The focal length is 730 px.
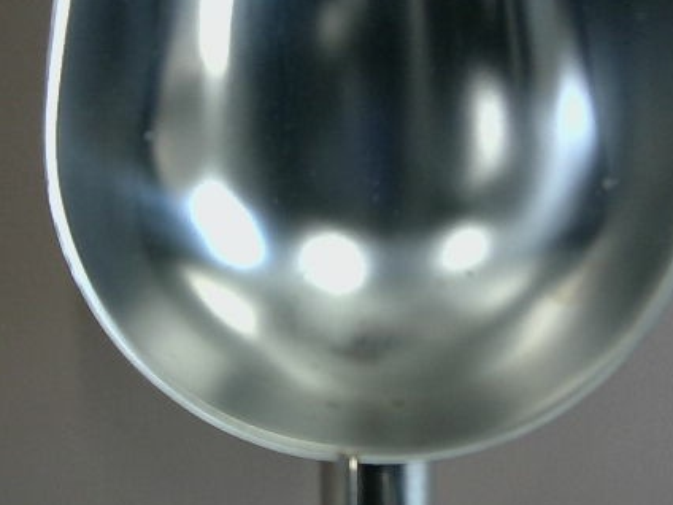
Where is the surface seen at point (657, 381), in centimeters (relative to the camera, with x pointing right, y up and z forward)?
(10.0, -4.0, 23.4)

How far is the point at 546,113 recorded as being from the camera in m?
0.131

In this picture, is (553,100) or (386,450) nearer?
(386,450)

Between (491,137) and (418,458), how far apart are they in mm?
58

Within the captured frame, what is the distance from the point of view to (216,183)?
124 mm

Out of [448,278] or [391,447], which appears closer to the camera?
[391,447]

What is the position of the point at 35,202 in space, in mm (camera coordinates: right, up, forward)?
(-83, 14, 198)

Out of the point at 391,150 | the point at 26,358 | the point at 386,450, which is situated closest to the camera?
the point at 386,450

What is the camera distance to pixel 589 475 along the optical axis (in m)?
0.239

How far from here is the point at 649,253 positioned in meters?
0.129

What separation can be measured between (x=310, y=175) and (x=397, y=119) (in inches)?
0.71

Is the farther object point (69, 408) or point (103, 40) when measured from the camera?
point (69, 408)

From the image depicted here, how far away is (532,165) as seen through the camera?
5.17 inches

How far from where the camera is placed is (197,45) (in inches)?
4.83

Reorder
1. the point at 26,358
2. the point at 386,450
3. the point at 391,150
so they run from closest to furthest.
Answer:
the point at 386,450, the point at 391,150, the point at 26,358

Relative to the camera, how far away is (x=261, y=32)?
0.124m

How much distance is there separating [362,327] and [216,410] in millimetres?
29

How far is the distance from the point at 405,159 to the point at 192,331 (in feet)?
0.154

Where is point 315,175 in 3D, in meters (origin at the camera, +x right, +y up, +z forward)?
(-0.004, 0.013, 0.127)

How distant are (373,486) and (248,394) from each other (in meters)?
0.026

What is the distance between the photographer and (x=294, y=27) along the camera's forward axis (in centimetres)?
12.4

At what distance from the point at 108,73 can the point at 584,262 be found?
0.288 ft

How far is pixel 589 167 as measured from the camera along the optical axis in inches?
5.22
